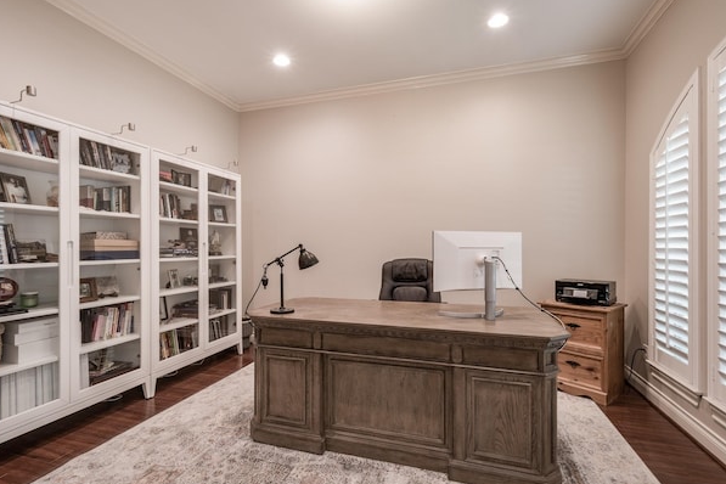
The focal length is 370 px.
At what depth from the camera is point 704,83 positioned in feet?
7.38

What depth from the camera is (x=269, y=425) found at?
225 centimetres

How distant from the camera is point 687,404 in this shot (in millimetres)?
2429

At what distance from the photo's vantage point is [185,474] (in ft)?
6.46

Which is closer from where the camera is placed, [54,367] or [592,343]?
[54,367]

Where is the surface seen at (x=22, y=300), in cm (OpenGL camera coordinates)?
(-209, -36, -226)

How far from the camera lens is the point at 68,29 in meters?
2.74

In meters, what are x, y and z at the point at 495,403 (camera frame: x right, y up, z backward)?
(0.65, -0.79, -1.84)

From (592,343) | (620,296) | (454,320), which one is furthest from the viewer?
(620,296)

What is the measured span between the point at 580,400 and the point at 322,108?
377 cm

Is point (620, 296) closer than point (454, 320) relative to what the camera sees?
No

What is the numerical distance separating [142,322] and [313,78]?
2.84 meters

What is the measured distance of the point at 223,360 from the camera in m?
3.93

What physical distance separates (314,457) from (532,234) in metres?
2.79

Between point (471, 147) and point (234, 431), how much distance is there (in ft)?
10.7

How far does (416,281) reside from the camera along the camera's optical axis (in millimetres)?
3238

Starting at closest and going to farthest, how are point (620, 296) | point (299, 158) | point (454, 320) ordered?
point (454, 320)
point (620, 296)
point (299, 158)

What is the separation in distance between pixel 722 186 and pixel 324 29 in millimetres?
2868

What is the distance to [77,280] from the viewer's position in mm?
2452

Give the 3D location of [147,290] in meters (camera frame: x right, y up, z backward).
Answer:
(-1.74, -0.39, -3.00)

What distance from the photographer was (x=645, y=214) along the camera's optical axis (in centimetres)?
303

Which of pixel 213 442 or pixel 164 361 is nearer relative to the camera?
pixel 213 442

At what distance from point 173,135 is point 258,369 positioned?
2706 mm
